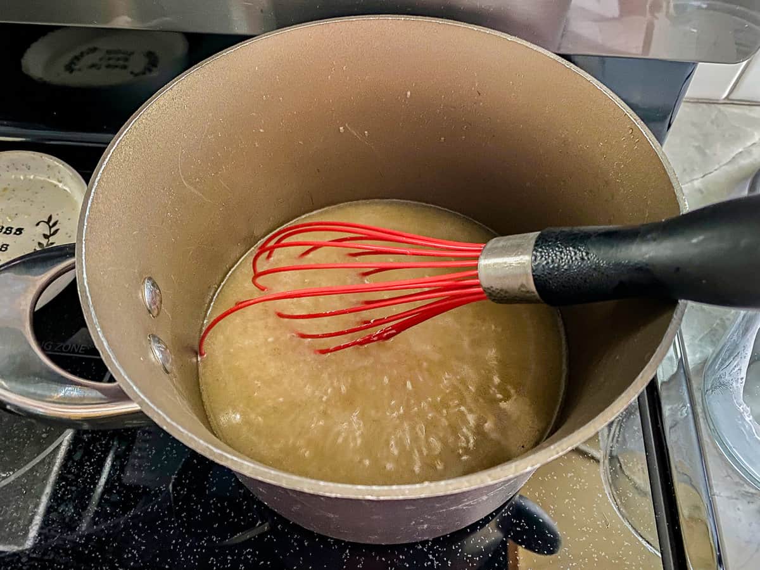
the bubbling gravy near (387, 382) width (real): 16 centimeters
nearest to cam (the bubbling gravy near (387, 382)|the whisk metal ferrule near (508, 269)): The whisk metal ferrule
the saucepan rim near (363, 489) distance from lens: 29 centimeters
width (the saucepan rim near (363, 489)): 19 centimeters
